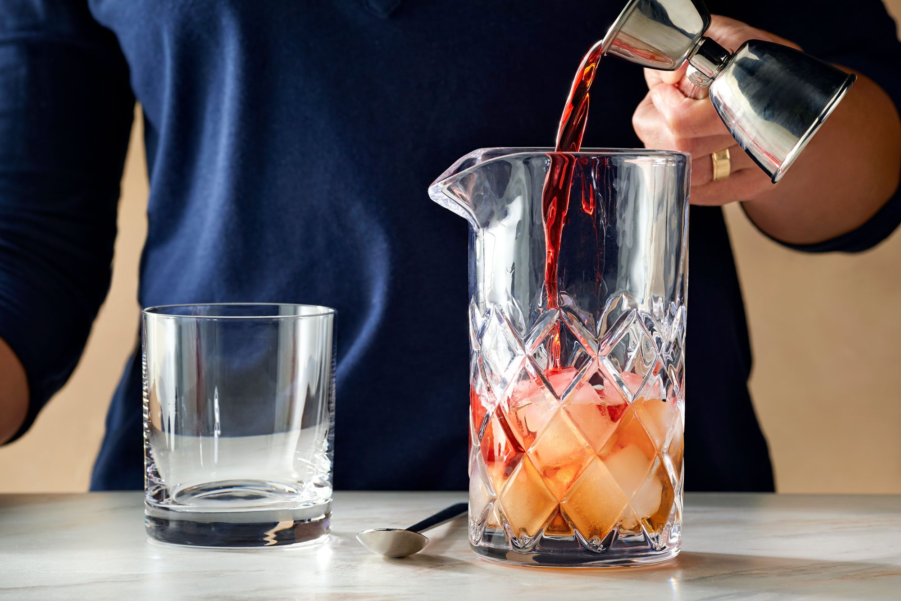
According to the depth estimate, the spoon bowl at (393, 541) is 23.1 in from the camera.
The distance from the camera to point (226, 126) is 33.0 in.
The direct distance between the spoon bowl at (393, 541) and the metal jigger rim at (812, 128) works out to 9.1 in.
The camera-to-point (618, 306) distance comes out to 22.0 in.
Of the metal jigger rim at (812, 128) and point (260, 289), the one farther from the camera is point (260, 289).
